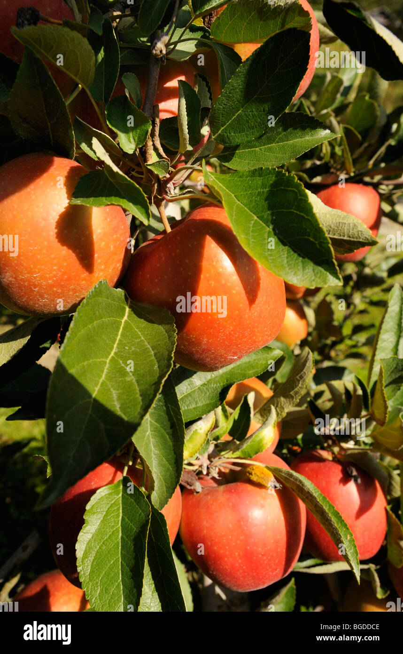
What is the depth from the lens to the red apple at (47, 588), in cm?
43.0
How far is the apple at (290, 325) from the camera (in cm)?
61.7
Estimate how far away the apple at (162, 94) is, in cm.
28.0
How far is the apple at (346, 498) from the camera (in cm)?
39.6
